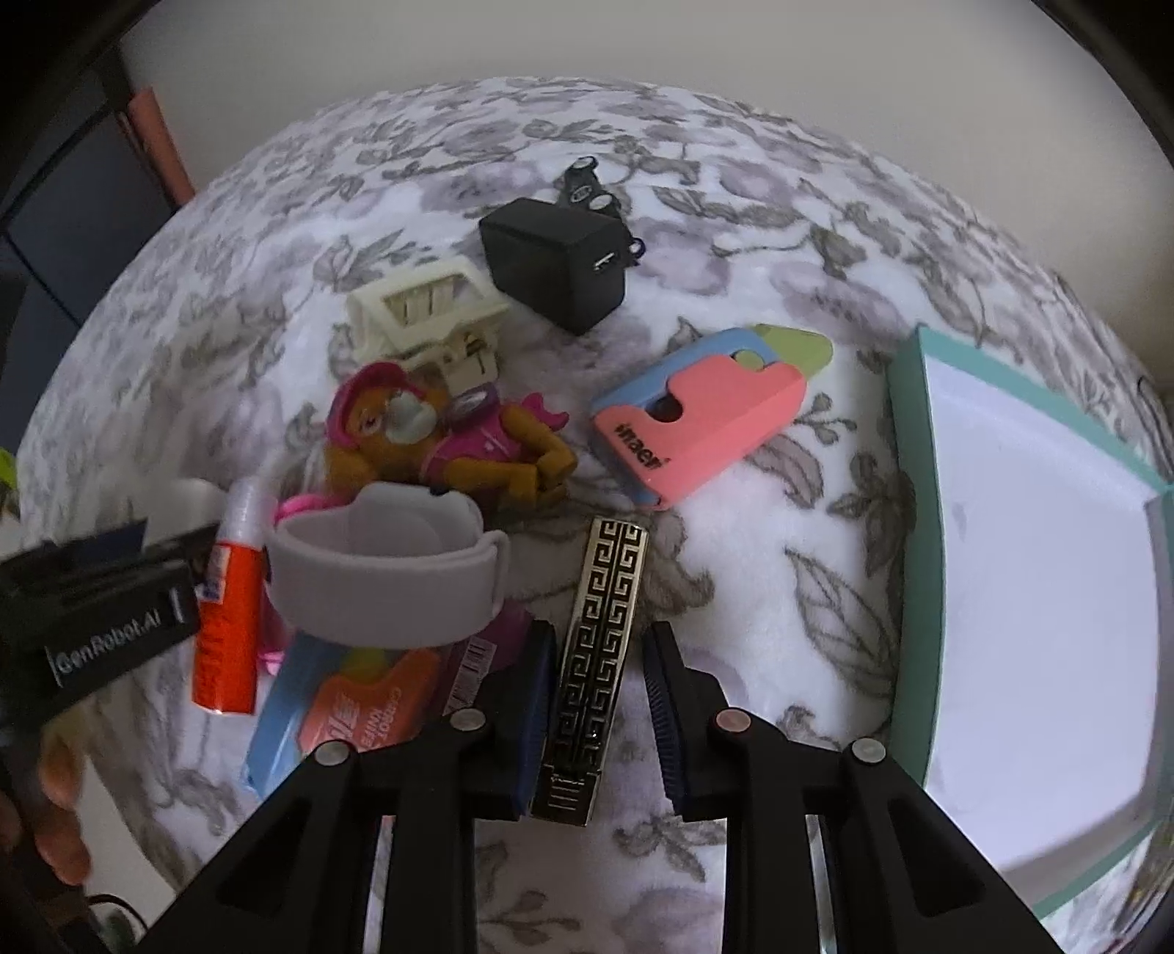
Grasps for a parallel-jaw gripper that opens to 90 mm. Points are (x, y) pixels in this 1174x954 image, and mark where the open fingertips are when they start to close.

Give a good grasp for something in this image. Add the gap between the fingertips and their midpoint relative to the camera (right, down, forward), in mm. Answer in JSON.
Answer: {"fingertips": [[514, 310], [631, 254]], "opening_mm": 56, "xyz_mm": [-8, -93, 159]}

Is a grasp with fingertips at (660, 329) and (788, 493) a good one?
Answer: Yes

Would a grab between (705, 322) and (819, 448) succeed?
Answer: Yes

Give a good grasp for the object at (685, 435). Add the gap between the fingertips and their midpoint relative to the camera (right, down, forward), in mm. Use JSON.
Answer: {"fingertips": [[671, 337], [793, 465]], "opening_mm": 64, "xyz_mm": [46, -41, 145]}

